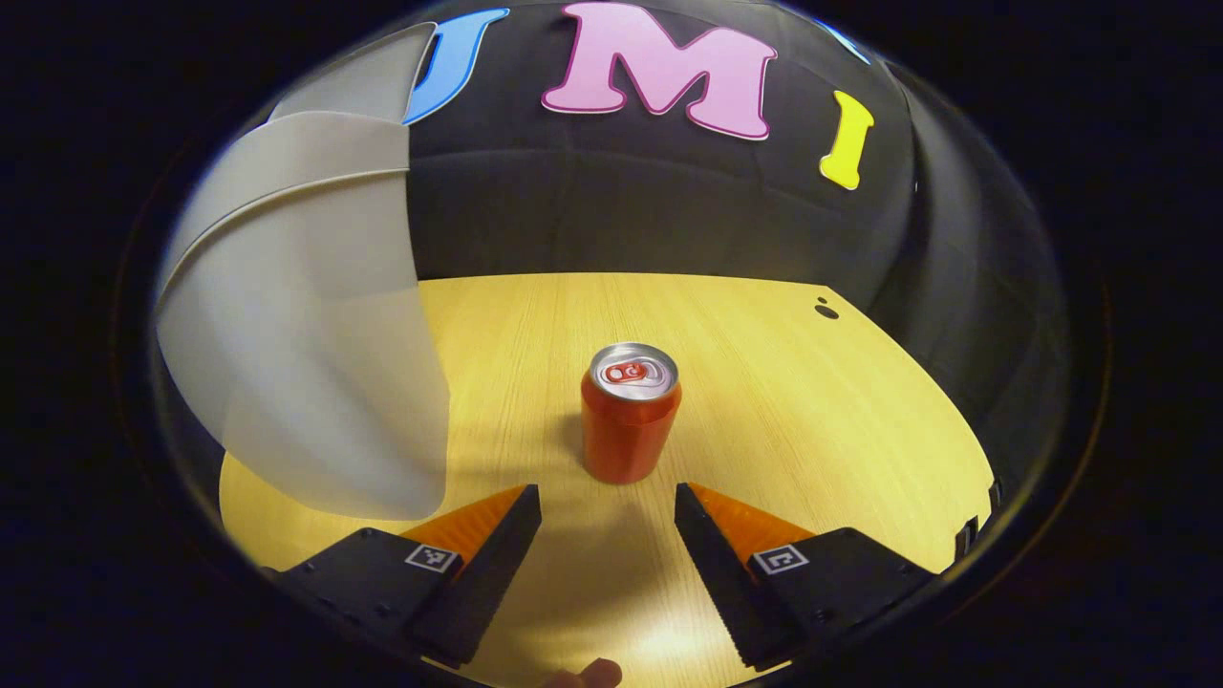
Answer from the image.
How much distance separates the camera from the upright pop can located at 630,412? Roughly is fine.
18 centimeters
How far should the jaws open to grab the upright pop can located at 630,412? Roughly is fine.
6 centimeters
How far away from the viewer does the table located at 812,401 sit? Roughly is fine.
33 centimeters
